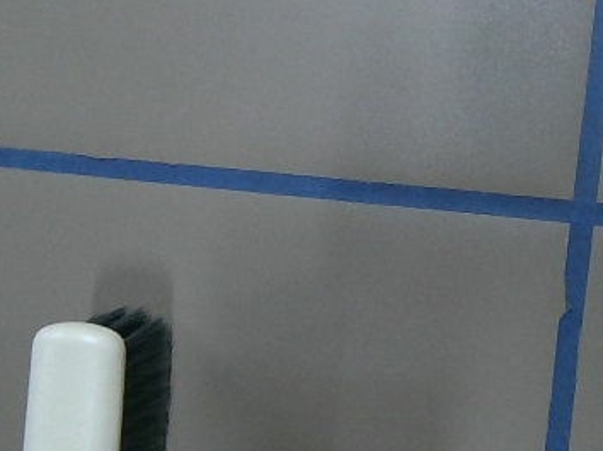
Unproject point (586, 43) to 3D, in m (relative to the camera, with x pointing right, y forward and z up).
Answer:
(0.125, 0.341, 0.080)

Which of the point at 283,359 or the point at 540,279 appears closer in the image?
the point at 540,279

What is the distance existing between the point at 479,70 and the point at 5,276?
0.245 metres

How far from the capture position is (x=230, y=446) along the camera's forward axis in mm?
359

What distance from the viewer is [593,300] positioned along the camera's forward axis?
0.328 metres

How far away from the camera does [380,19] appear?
0.365 meters

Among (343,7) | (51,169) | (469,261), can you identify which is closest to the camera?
(469,261)

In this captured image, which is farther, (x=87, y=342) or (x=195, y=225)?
(x=195, y=225)

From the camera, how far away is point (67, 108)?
0.398 metres

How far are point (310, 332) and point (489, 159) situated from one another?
0.112 metres

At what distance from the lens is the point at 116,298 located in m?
0.381

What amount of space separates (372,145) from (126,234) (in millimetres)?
123

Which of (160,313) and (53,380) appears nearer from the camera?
(53,380)

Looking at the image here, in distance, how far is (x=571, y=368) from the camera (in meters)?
0.327

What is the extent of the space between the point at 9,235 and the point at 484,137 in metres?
0.232

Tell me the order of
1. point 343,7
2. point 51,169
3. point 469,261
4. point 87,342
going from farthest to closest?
point 51,169
point 343,7
point 469,261
point 87,342

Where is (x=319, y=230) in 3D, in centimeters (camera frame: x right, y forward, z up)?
(0.8, 36.1, -0.2)

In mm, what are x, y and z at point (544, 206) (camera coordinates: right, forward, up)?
(106, 337, 8)

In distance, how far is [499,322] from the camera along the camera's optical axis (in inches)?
13.25

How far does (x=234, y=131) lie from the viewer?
376 mm

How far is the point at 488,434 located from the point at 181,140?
0.196 meters

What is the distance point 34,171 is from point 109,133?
0.137 ft

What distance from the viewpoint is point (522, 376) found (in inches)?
13.05
